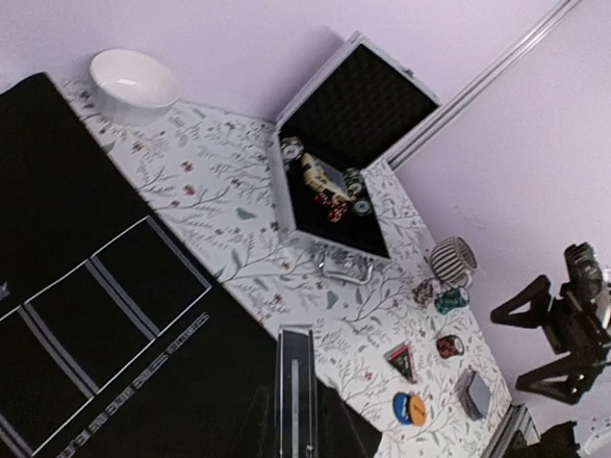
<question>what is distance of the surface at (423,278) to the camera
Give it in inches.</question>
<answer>26.7 inches</answer>
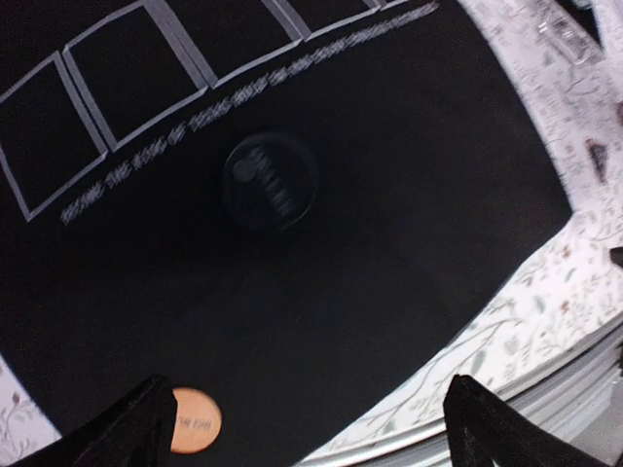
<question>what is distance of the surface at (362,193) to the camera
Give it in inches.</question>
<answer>8.8 inches</answer>
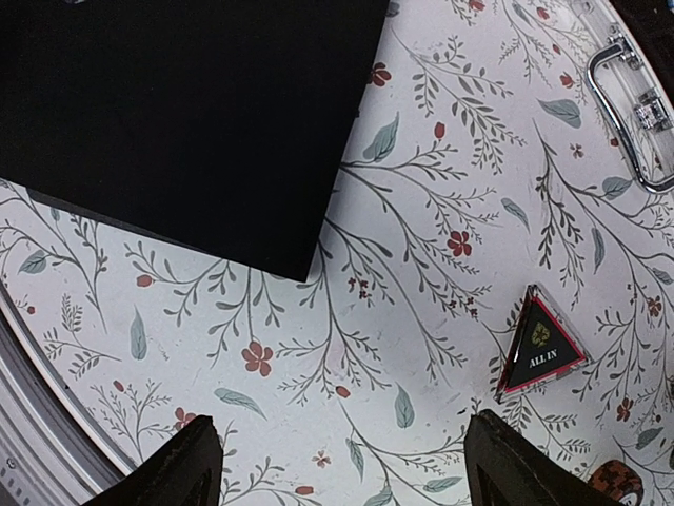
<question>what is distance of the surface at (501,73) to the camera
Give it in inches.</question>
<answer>7.3 inches</answer>
